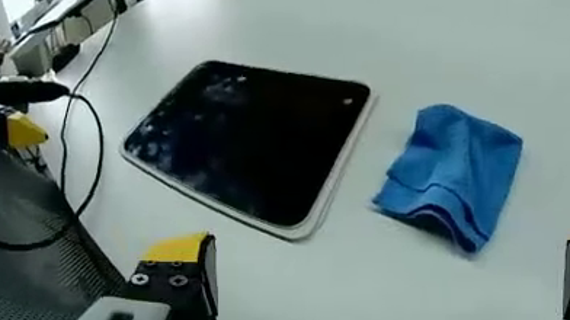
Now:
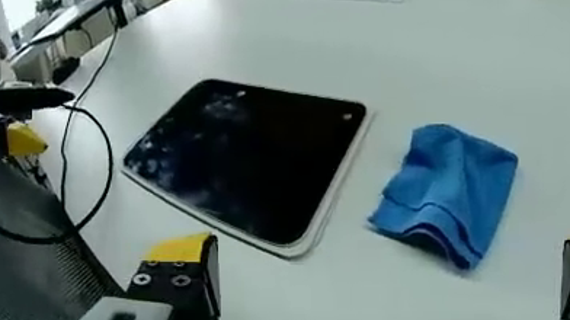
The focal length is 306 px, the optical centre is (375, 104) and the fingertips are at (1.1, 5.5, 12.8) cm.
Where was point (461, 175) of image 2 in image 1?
[467, 156]
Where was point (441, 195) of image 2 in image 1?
[446, 176]
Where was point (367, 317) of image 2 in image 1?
[370, 301]
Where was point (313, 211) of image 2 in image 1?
[316, 193]
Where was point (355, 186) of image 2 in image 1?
[359, 167]
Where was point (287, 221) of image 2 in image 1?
[289, 203]
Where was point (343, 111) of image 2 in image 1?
[345, 94]
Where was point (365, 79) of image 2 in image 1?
[367, 60]
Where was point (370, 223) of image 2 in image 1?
[374, 204]
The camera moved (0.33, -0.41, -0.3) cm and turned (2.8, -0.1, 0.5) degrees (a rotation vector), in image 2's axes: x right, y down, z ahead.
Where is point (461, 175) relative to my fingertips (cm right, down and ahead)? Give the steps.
Match in image 1: (467, 156)
Lens distortion: small
With the camera's turn undone = (467, 156) rotated by (-2.8, 0.1, -0.5) degrees = (469, 171)
Disparity in x = 469 - 461 = 8 px, too small to triangulate
Estimated depth ≈ 19.9 cm
Right of the camera ≈ 5.9 cm
Down from the camera ≈ 4.8 cm
From the fingertips = (right, down, depth) - fingertips = (5.9, 4.8, 19.9) - (1.1, 5.5, 12.8) = (4.8, -0.7, 7.1) cm
Between the fingers? no
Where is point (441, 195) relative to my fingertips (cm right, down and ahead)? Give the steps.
Match in image 1: (446, 176)
Lens distortion: small
With the camera's turn undone = (446, 176) rotated by (-2.8, 0.1, -0.5) degrees = (448, 191)
Disparity in x = 448 - 441 = 7 px, too small to triangulate
Estimated depth ≈ 18.5 cm
Right of the camera ≈ 4.2 cm
Down from the camera ≈ 5.8 cm
From the fingertips = (right, down, depth) - fingertips = (4.2, 5.8, 18.5) - (1.1, 5.5, 12.8) = (3.1, 0.3, 5.7) cm
Between the fingers? no
